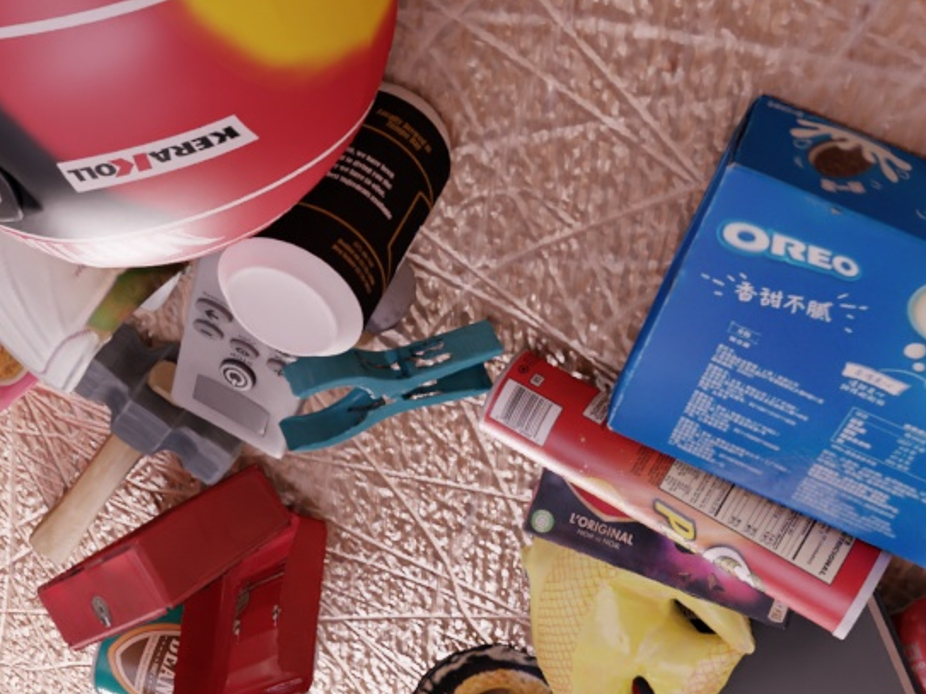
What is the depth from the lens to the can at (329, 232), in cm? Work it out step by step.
Opposite edges: (446, 129), (248, 333)
Actual size across the line of sight: about 13.2 cm
Size in the image = sqrt((446 - 248)^2 + (333 - 129)^2) = 284 px
Focal length: about 1560 px
Distance from the camera = focal length * actual size / size in the image = 1560 * 13.2 / 284 = 72.5 cm
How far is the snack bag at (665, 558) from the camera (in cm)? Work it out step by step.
Opposite edges: (528, 506), (789, 609)
Actual size across the line of sight: about 15.2 cm
Size in the image = sqrt((789 - 528)^2 + (609 - 506)^2) = 281 px
Distance from the camera = focal length * actual size / size in the image = 1560 * 15.2 / 281 = 84.4 cm
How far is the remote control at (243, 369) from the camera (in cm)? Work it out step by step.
Opposite edges: (203, 258), (279, 457)
Actual size across the line of sight: about 11.4 cm
Size in the image = sqrt((279 - 203)^2 + (457 - 258)^2) = 213 px
Distance from the camera = focal length * actual size / size in the image = 1560 * 11.4 / 213 = 83.5 cm
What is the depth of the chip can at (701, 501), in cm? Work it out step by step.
Opposite edges: (495, 384), (867, 600)
Actual size across the line of sight: about 22.3 cm
Size in the image = sqrt((867 - 495)^2 + (600 - 384)^2) = 430 px
Distance from the camera = focal length * actual size / size in the image = 1560 * 22.3 / 430 = 80.9 cm
